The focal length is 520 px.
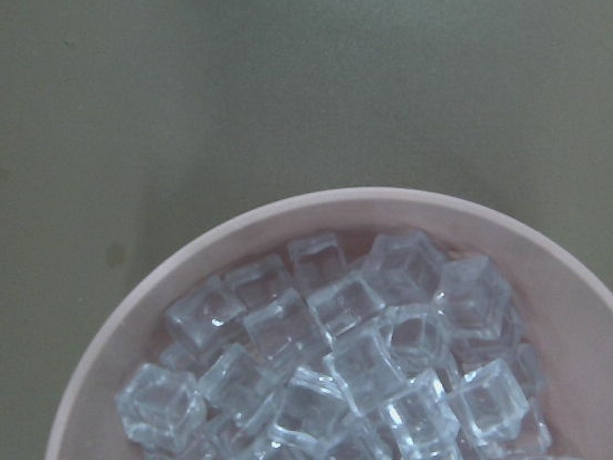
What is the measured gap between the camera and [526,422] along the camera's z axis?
0.660 feet

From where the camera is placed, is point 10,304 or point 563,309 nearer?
point 563,309

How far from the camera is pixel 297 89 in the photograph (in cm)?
25.4

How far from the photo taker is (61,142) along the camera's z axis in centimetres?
25.2

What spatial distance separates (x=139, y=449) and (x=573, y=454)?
0.563ft

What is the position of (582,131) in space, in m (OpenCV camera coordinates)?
(0.139, -0.050, 0.258)

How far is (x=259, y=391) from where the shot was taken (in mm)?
192

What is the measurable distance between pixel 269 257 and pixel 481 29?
159 mm

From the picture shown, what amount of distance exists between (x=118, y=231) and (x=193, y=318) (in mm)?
84

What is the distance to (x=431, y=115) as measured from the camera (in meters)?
0.255

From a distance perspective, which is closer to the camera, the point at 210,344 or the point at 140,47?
the point at 210,344

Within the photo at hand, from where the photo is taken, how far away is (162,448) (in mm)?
194

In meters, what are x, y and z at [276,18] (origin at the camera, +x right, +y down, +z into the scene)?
(-0.015, -0.102, 0.253)

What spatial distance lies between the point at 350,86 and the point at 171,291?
0.137 meters

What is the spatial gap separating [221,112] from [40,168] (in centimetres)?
9.0

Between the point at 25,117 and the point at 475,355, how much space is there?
0.230m

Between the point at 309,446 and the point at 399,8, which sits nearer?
the point at 309,446

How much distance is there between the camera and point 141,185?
0.828 feet

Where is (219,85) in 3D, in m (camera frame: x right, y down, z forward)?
(-0.042, -0.070, 0.253)

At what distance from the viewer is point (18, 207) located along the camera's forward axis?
9.89 inches

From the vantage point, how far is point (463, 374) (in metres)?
0.198
